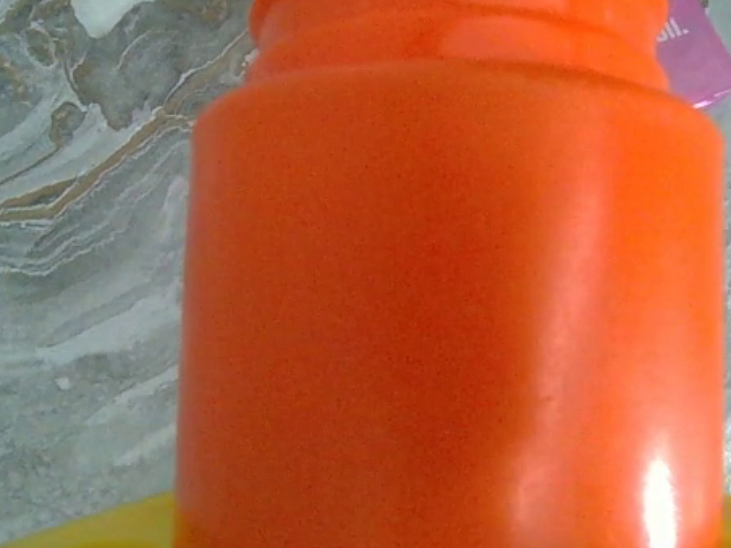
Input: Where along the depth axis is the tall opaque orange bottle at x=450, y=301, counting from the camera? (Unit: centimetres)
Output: 5 cm.
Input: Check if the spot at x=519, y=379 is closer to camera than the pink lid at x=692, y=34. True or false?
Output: True.
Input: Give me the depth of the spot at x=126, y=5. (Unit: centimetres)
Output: 15 cm.
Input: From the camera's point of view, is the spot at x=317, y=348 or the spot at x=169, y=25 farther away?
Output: The spot at x=169, y=25.
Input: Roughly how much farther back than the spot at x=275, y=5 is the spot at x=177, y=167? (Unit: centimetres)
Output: 8 cm.
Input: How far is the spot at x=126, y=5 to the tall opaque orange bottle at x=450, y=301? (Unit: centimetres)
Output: 14 cm.
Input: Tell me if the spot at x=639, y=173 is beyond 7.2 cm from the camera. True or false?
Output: False.
